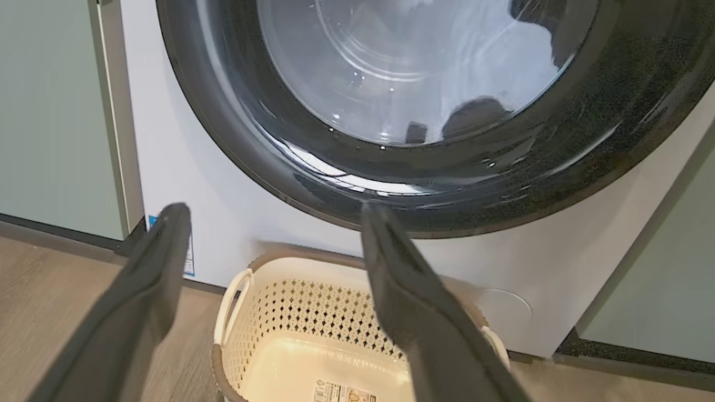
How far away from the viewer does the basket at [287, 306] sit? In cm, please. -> 64.5 centimetres
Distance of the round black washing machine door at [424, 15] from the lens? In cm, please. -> 42.6 centimetres
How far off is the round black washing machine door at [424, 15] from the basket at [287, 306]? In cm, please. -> 42.7 centimetres
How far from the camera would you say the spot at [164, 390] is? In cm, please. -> 58.4 centimetres
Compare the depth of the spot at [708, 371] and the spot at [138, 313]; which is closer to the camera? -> the spot at [138, 313]
